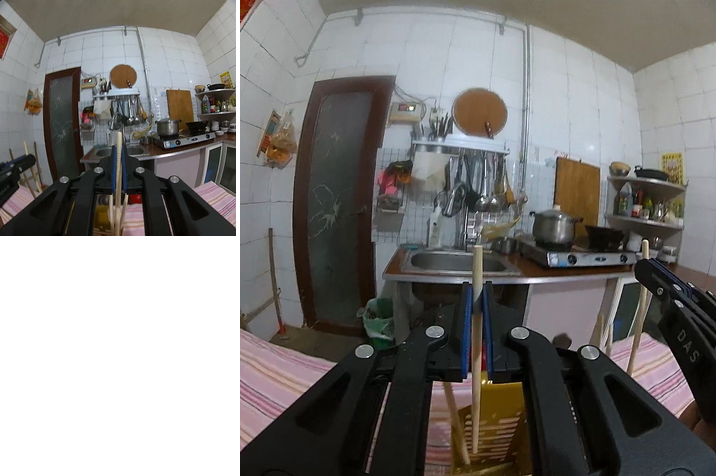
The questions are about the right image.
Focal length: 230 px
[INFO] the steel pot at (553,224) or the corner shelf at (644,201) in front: the steel pot
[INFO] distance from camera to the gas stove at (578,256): 1.075 m
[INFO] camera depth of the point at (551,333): 1.083 m
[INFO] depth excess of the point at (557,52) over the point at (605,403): 1.325 m
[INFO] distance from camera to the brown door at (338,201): 1.256 m
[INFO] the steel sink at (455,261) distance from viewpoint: 1.097 m
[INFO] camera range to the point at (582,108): 1.492 m
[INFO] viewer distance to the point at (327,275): 1.317 m
